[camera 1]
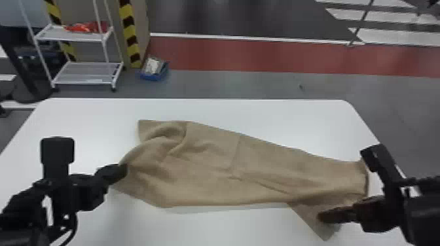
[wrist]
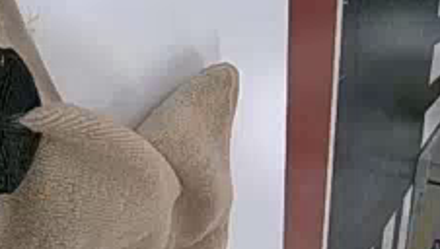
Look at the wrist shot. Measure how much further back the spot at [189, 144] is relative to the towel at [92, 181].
About 61 mm.
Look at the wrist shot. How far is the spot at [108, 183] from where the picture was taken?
About 261 mm.
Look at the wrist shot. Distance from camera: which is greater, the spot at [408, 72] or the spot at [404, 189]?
The spot at [404, 189].
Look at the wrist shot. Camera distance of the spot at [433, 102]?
About 6687 mm.
